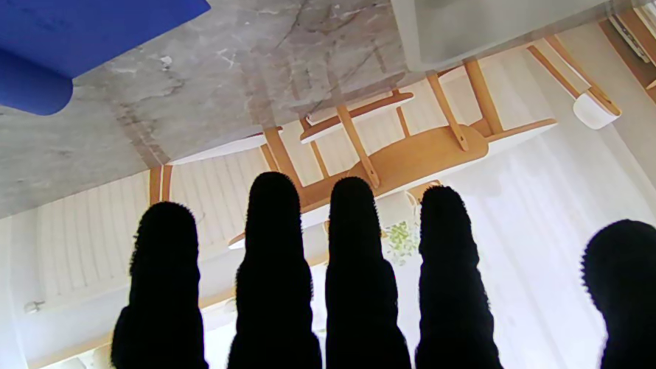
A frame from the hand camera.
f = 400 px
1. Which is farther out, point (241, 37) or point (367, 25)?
point (367, 25)
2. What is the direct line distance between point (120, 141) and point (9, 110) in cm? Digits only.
12.3
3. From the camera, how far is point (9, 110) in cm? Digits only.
25.0
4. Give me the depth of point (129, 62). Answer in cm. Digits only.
23.7
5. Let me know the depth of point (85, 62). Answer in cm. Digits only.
20.1
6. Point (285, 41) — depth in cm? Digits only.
27.1
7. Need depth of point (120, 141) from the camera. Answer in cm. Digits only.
37.3
